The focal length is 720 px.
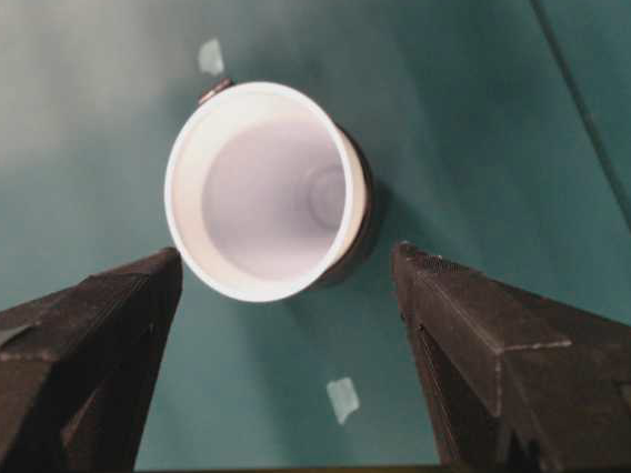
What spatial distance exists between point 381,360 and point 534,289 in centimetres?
7.8

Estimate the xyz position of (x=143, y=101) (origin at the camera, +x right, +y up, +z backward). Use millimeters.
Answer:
(-89, 70, -374)

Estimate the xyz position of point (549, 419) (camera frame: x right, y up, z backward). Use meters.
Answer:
(0.025, -0.020, -0.078)

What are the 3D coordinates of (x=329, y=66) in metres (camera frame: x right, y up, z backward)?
(0.007, 0.084, -0.358)

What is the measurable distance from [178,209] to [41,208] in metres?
0.130

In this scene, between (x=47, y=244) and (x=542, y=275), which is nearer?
(x=542, y=275)

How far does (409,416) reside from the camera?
33.5 cm

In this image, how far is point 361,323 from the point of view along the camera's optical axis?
1.125 feet

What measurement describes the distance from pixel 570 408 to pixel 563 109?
0.931ft

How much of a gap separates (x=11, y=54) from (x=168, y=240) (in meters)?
0.137

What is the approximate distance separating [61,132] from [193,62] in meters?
0.080

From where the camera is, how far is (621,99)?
33.3 cm

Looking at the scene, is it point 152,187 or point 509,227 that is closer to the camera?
point 509,227

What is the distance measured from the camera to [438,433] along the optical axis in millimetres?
125

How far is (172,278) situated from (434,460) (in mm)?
222

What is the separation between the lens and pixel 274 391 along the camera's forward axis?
0.346 m

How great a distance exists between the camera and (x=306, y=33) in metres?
0.362

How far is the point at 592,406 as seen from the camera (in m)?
0.079

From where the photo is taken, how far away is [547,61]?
1.118ft

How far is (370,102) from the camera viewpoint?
35.3cm

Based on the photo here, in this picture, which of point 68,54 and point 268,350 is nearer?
point 268,350
